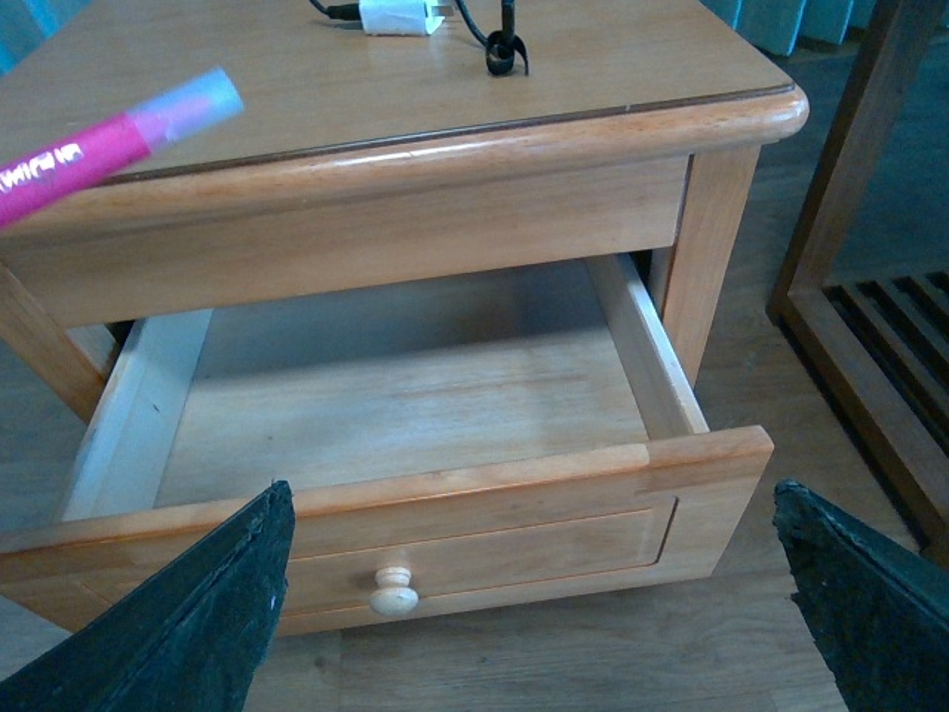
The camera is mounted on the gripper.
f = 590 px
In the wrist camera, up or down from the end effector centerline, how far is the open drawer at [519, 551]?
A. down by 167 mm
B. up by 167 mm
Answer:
A
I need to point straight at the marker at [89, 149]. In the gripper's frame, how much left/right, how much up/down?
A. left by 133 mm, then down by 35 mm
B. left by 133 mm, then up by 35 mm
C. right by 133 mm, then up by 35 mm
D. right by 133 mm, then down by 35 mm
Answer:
B
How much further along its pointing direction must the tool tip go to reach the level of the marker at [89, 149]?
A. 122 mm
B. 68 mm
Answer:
A
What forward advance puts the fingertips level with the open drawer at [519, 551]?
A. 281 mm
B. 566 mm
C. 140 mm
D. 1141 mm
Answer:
C
